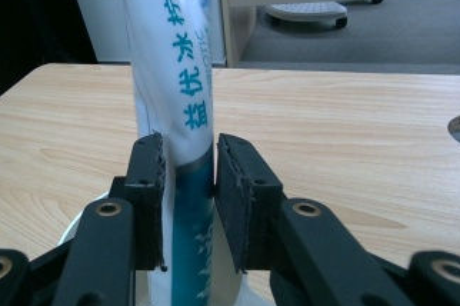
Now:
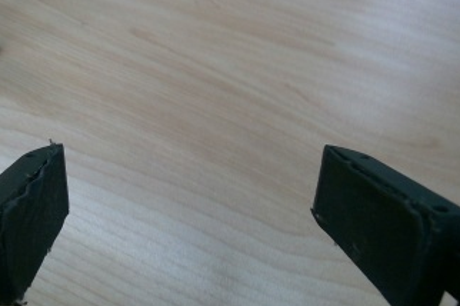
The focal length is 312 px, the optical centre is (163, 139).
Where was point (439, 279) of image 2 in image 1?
on the gripper
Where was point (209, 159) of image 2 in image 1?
out of view
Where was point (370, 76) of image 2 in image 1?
out of view
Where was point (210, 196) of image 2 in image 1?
out of view
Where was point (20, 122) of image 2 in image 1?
out of view
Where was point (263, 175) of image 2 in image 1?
out of view
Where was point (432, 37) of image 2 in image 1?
out of view
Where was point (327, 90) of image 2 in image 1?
out of view
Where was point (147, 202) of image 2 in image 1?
out of view
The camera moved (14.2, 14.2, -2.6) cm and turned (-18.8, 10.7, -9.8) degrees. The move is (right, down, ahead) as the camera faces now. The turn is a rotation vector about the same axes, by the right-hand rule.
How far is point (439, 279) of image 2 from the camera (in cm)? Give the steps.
In image 1: it moves with the camera, so can't triangulate
Depth by eye ≈ 6.0 cm
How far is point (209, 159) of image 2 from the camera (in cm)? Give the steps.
In image 1: out of view, so can't triangulate
Depth by eye ≈ 17.9 cm
